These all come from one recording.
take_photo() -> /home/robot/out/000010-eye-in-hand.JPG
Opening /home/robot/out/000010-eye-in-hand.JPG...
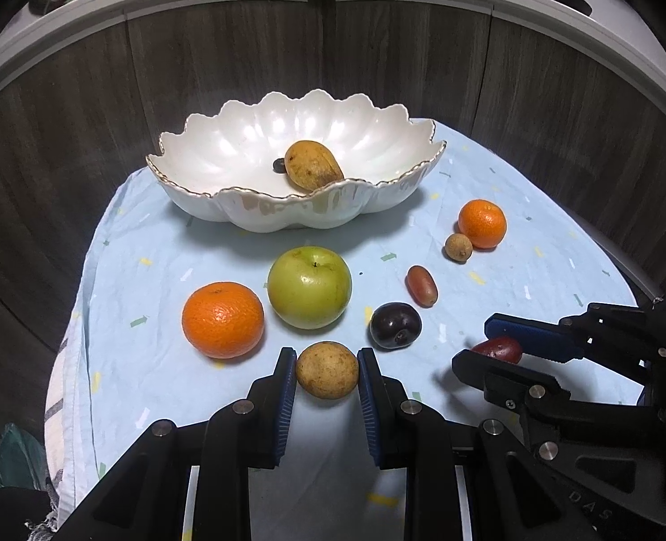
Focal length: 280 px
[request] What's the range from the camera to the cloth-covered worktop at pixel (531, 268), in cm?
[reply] About 20.1 cm.
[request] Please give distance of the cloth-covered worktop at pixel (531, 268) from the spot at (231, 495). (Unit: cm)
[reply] About 26.1 cm.
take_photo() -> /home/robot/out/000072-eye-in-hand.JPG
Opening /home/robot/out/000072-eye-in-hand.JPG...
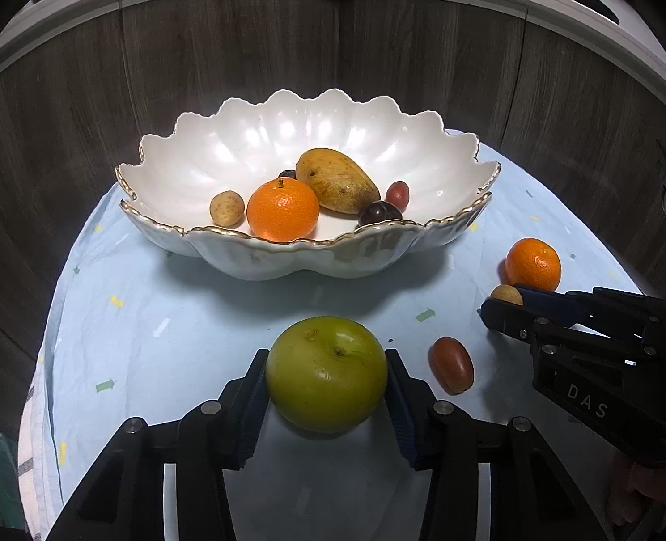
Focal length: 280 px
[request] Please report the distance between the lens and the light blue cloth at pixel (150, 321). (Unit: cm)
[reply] About 13.7 cm.
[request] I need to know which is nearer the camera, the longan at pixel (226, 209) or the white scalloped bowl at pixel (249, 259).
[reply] The white scalloped bowl.
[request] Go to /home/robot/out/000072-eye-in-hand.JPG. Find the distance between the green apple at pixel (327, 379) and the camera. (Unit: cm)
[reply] About 8.3 cm.
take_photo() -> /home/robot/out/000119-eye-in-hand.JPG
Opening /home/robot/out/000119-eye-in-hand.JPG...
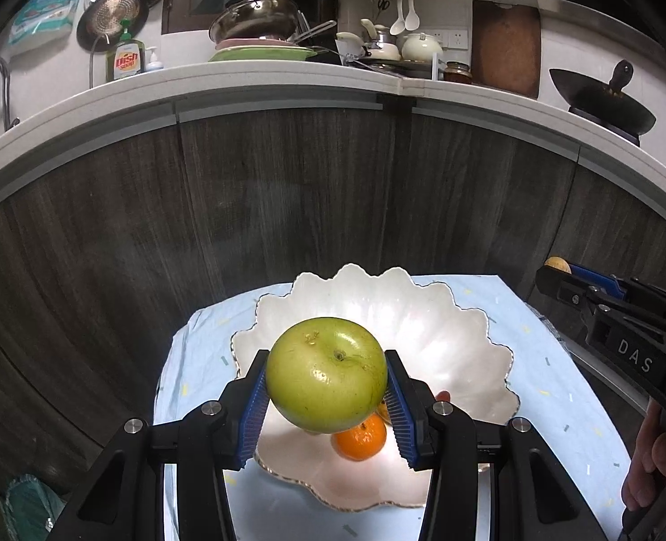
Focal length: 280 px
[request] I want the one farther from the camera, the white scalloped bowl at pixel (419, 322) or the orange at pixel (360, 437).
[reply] The white scalloped bowl.
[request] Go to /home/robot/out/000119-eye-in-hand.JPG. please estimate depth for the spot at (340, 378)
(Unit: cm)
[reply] About 8.2 cm.
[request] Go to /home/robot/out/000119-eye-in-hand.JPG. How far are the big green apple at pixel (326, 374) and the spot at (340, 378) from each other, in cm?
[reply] About 0.4 cm.
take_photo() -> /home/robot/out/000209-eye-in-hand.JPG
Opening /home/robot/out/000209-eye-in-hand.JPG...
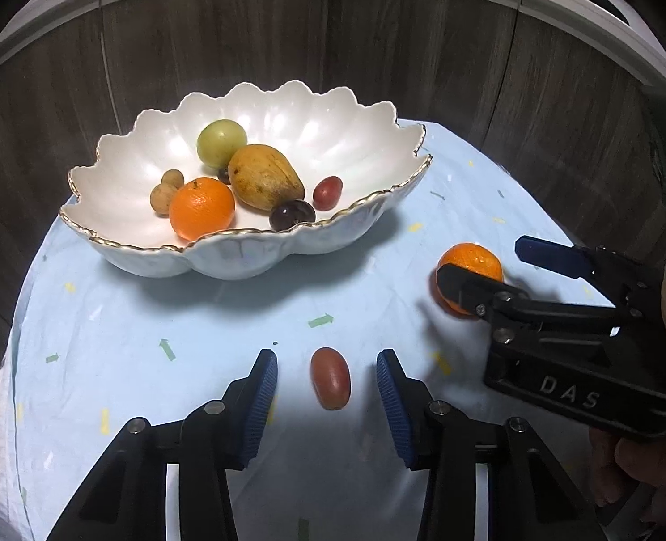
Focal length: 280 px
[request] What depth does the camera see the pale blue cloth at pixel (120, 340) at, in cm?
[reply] About 12.6 cm.
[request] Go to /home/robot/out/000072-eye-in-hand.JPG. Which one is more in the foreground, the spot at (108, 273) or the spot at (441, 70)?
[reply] The spot at (108, 273).
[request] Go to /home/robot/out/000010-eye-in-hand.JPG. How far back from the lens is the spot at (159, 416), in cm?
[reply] About 11.5 cm.
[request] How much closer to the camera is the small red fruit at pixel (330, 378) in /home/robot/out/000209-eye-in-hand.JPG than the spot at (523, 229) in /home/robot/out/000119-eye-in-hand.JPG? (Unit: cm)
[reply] 29.1 cm.
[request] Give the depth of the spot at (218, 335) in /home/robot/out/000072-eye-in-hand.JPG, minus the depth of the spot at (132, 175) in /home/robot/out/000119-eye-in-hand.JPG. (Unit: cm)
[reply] -12.0 cm.
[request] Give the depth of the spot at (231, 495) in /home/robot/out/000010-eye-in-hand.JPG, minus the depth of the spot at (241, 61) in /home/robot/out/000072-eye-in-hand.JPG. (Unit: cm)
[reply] -30.6 cm.
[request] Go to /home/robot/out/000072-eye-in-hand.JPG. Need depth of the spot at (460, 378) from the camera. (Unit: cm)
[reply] About 11.5 cm.
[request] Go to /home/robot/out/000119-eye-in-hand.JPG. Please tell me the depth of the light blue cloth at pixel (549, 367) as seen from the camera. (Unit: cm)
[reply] About 28.4 cm.
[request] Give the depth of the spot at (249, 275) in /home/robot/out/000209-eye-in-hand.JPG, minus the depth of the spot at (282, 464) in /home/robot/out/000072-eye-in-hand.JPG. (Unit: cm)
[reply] 3.5 cm.
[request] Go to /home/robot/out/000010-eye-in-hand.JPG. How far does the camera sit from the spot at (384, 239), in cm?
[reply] About 21.9 cm.
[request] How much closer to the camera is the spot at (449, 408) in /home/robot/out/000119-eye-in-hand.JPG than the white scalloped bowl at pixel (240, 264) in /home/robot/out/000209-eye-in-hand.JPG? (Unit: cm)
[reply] 4.4 cm.
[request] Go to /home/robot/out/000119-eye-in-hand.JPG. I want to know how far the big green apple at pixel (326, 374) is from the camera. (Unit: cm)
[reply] About 8.2 cm.
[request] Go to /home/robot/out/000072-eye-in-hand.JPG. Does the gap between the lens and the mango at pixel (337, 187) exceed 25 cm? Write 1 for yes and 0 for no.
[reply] 0
